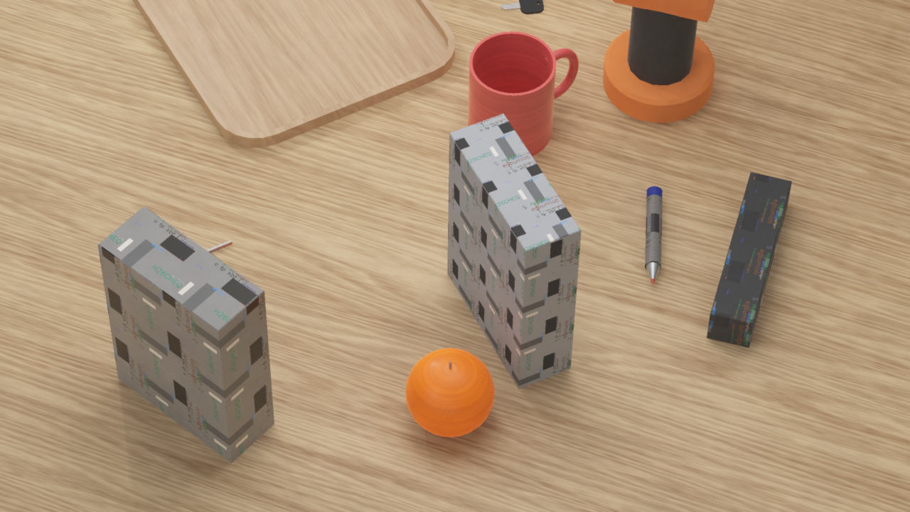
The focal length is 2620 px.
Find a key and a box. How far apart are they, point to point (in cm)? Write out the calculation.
Key: pixel (525, 6), depth ~ 282.5 cm
Box: pixel (512, 250), depth ~ 238.2 cm
Difference in the image plane ~ 26.5 cm
Depth difference = 282.5 - 238.2 = 44.3 cm
Distance = sqrt(difference in the image plane**2 + depth difference**2) = sqrt(26.5**2 + 44.3**2) = 51.6 cm
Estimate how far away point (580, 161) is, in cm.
269.3
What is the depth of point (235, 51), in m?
2.78
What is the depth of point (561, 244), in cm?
236.5
